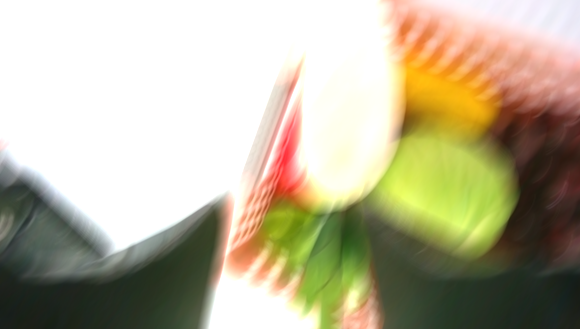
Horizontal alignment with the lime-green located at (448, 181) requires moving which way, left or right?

right

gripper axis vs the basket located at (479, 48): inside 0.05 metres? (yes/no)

no

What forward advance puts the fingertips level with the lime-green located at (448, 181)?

~0.017 metres

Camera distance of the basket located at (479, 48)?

~0.185 metres

